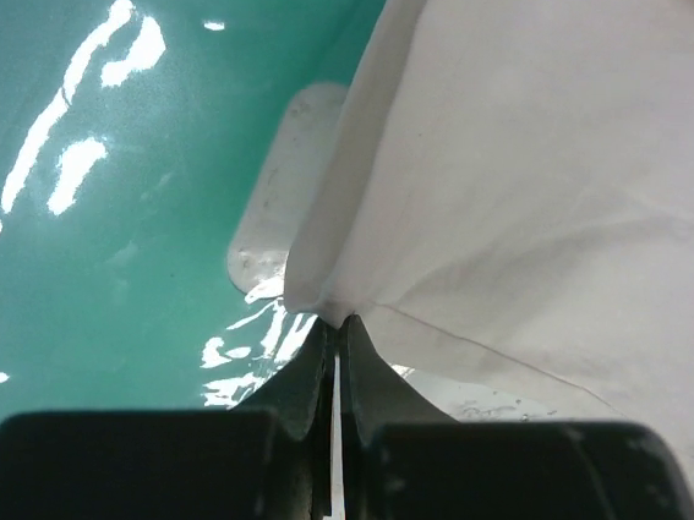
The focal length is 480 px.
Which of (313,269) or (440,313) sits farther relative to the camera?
(440,313)

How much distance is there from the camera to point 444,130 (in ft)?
0.597

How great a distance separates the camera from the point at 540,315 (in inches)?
8.90

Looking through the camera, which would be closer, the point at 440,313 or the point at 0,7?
the point at 0,7

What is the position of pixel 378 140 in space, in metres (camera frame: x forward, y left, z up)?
(0.177, -0.012, 0.044)

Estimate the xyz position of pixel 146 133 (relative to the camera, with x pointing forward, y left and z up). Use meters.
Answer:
(0.157, 0.066, 0.041)

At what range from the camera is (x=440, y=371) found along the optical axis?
0.739 ft

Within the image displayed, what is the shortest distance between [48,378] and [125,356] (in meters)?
0.030

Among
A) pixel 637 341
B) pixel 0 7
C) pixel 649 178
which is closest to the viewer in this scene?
pixel 0 7

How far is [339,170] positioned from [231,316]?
0.071 meters

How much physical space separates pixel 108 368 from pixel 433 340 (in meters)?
0.137

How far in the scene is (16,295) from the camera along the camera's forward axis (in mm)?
166

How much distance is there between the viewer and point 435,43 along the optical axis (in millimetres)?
168

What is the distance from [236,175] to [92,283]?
0.065 meters

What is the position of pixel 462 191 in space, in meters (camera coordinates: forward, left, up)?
(0.192, -0.046, 0.027)

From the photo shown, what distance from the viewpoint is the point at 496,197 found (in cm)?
19.6

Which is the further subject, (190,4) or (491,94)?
(491,94)

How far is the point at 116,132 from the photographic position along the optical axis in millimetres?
154

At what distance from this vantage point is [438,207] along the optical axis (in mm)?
193

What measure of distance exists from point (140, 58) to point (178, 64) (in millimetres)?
11

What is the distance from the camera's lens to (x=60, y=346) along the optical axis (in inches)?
6.96

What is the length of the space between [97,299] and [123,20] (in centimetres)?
9.5

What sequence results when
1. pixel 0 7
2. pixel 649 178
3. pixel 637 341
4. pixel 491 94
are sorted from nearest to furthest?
pixel 0 7, pixel 491 94, pixel 649 178, pixel 637 341
